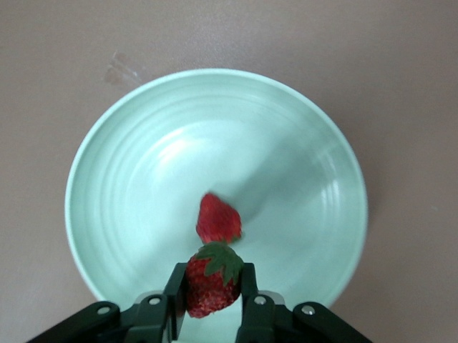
> Determine the physical width of the strawberry at pixel x=213, y=269. I need it in meters.
0.026 metres
> Does the plate or the strawberry at pixel x=213, y=269 sit farther from the camera?
The plate
> Checking: how far is the plate at pixel x=232, y=133 from the strawberry at pixel x=213, y=269 (meters)?
0.091 metres
